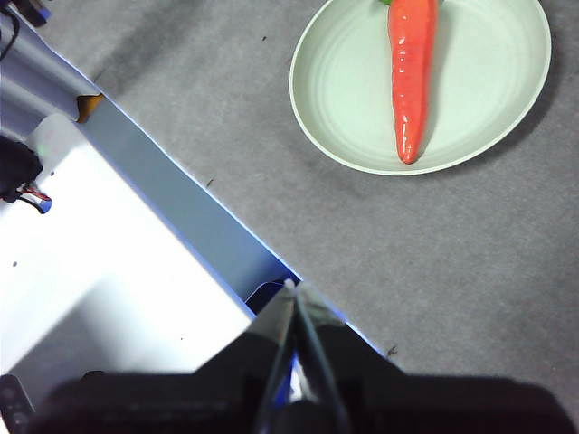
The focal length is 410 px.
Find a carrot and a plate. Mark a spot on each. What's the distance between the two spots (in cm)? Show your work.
Carrot: at (411, 17), depth ≈ 31.6 cm
Plate: at (491, 61), depth ≈ 32.3 cm
Difference in the image plane ≈ 7.2 cm
Depth difference = 32.3 - 31.6 = 0.7 cm
Distance = √(difference in the image plane² + depth difference²) = √(7.2² + 0.7²) = 7.2 cm
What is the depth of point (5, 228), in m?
0.460
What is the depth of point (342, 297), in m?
0.313
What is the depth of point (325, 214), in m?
0.337
